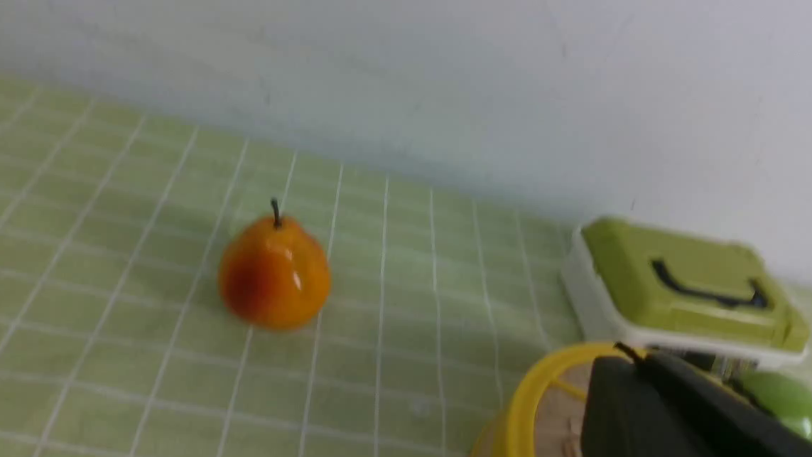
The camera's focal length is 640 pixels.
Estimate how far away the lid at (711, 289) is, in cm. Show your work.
Physical span ≈ 16.7 cm
Opposite edges: (595, 265), (794, 307)
Span in pixels = sqrt((794 - 595)^2 + (307 - 265)^2) = 203 px
Depth = focal length * physical span / span in pixels = 640 * 16.7 / 203 = 52.7 cm
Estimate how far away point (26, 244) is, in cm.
45.6
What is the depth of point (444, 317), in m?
0.528
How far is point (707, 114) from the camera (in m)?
0.618
